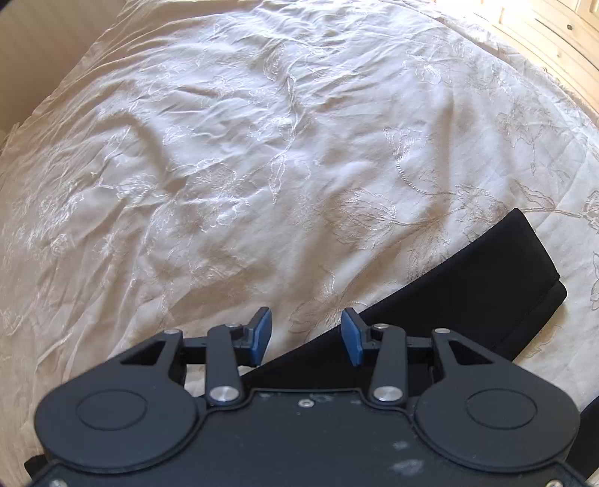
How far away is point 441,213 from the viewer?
0.217 meters

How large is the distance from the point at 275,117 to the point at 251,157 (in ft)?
0.197

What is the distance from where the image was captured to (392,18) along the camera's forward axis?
13.40 inches

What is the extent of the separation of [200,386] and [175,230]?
0.492 feet

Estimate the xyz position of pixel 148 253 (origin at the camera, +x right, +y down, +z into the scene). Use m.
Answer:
(-0.165, 0.007, 0.255)

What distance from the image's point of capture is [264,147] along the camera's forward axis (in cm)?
27.0

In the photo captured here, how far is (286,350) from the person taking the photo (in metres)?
0.208

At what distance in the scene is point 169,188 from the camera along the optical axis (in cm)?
27.6

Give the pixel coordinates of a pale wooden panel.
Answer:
(554, 38)

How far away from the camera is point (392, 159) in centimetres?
24.2

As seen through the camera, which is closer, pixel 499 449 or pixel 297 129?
pixel 499 449

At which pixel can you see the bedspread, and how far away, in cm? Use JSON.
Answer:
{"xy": [262, 150], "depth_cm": 26.9}

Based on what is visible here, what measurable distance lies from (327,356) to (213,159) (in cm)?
22.4

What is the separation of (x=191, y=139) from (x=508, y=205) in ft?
1.145

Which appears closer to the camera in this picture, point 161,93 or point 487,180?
point 487,180

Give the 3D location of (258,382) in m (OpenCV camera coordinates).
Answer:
(-0.039, 0.108, 0.203)

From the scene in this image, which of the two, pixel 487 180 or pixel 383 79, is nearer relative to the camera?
pixel 487 180

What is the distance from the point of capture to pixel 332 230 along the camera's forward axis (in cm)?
22.3

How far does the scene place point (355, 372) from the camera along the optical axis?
0.626 ft
